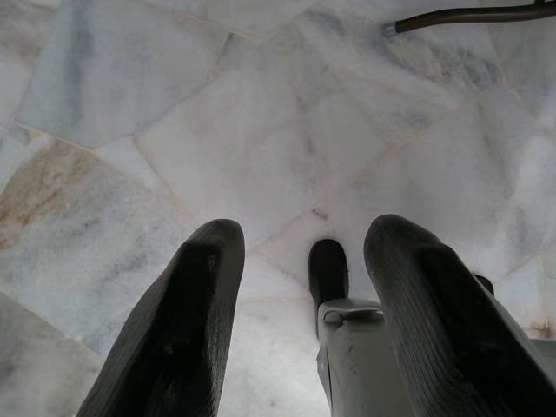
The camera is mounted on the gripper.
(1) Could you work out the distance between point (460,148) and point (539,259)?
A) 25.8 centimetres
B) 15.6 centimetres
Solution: A)
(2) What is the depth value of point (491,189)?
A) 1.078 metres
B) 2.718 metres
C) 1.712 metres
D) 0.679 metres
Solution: D)
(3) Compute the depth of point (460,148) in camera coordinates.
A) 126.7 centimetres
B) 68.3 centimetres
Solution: B)
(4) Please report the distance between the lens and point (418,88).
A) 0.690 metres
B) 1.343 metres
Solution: A)
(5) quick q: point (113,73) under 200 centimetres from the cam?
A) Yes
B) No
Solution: A)
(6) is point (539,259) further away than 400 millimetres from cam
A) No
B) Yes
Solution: B)
